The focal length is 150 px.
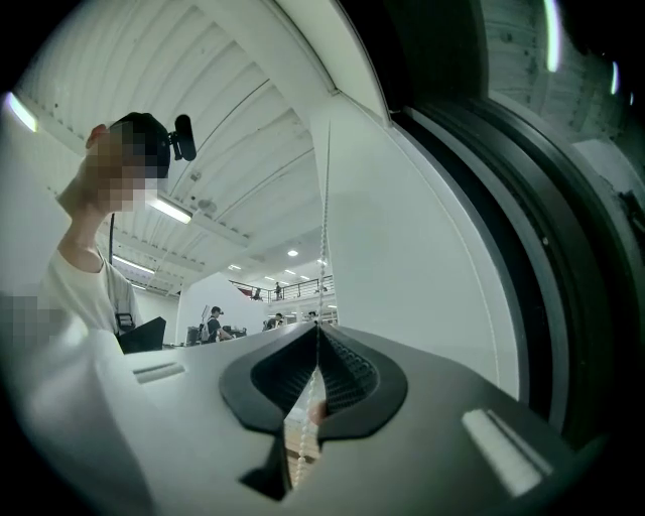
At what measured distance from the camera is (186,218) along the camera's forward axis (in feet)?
4.458

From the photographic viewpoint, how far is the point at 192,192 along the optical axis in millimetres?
1445

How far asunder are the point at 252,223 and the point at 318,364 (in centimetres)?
230.2

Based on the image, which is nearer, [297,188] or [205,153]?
[205,153]

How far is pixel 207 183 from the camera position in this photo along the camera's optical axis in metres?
1.392

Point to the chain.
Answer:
[327, 212]

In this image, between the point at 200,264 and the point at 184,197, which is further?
the point at 200,264

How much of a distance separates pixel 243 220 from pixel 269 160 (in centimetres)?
102.8

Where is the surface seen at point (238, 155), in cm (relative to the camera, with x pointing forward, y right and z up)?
(120.5, -79.3, 92.2)

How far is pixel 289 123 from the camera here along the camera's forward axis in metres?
1.028

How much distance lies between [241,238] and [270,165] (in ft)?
4.542

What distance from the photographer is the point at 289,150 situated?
1.252 metres

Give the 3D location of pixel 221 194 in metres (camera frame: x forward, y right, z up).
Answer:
(1.555, -1.190, 0.690)

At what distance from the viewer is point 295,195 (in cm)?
173.6

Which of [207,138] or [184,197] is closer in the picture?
[207,138]

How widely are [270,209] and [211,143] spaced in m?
1.030

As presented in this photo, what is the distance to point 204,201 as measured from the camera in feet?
3.973

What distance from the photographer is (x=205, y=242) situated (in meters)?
2.345
